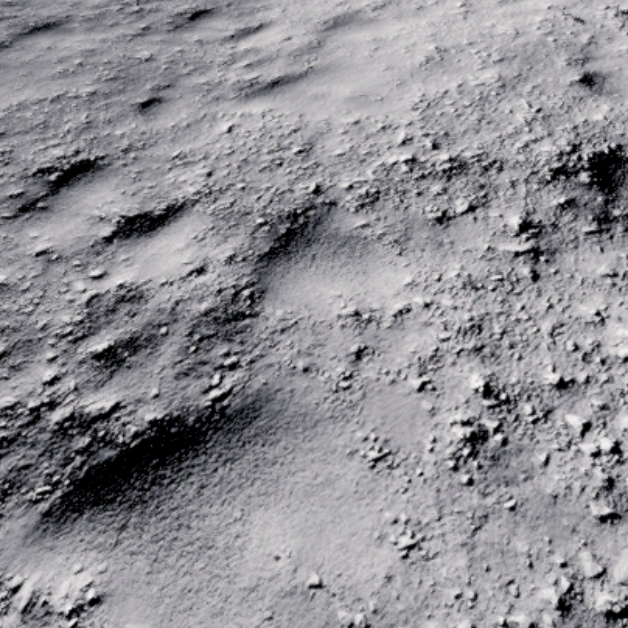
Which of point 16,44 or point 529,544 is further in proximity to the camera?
point 16,44

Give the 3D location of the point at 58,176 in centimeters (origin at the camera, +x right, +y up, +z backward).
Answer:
(-222, 120, -401)

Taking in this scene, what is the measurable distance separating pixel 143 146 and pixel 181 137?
0.37m

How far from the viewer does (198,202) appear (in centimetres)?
377

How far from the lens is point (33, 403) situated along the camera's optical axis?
2.63 meters

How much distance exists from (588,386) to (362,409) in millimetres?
1057

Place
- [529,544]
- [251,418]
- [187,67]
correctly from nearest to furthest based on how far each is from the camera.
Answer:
[529,544] < [251,418] < [187,67]

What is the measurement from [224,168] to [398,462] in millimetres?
2794

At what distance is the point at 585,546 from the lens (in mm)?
2108

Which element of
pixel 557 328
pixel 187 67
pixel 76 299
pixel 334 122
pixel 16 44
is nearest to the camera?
pixel 557 328

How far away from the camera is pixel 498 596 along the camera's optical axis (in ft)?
6.59

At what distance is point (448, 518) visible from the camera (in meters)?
2.17

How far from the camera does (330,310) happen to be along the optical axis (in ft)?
9.67

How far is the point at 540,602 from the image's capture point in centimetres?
200

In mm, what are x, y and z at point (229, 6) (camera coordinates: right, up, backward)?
(-1268, 4579, -6935)

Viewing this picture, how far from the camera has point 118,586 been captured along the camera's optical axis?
80.2 inches

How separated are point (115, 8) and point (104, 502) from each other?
7.47 metres

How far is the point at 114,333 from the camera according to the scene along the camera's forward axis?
9.61ft

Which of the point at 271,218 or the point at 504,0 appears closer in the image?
the point at 271,218

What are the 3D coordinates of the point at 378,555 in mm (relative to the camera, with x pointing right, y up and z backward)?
(238, -938, -2085)

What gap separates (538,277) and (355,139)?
1.96 metres

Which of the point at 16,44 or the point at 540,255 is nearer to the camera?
the point at 540,255

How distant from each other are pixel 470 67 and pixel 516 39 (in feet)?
2.51
